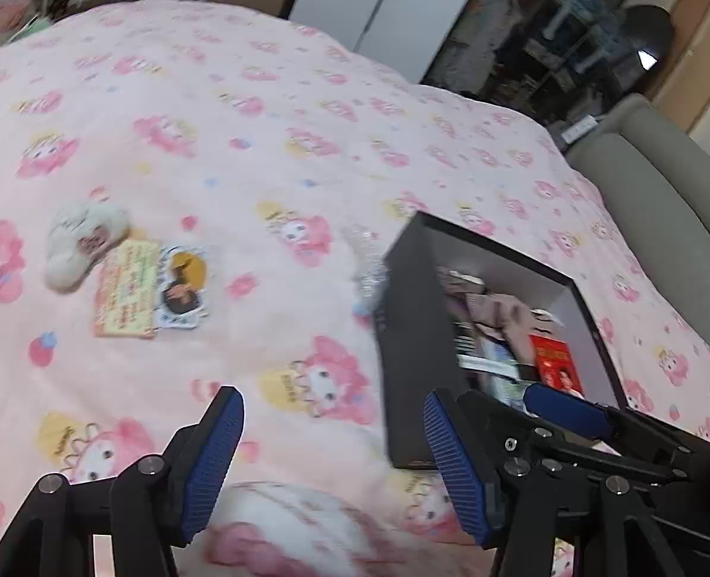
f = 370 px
[request] Distance of the spot at (562, 113) from the lens? No need to be exact. Reply in plain English.
[reply] Close to 1800 mm.
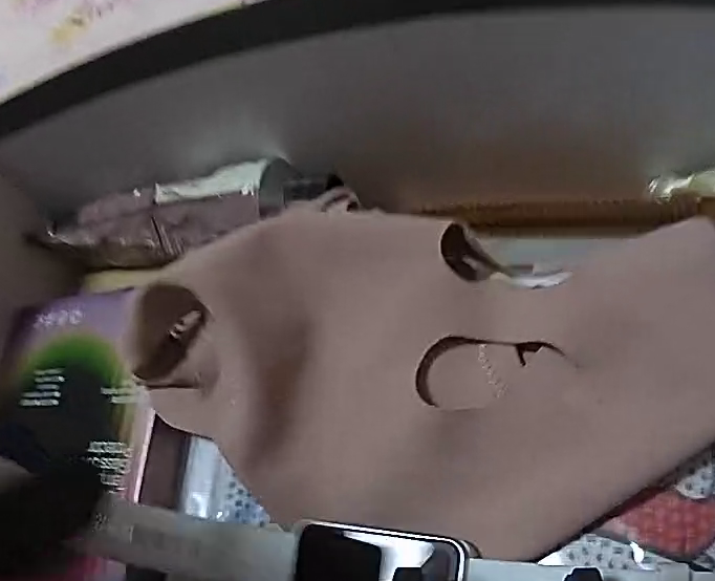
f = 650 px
[request] Distance of the spot at (34, 425) from the lens? No need to be exact. Reply in plain English.
[reply] Close to 218 mm.
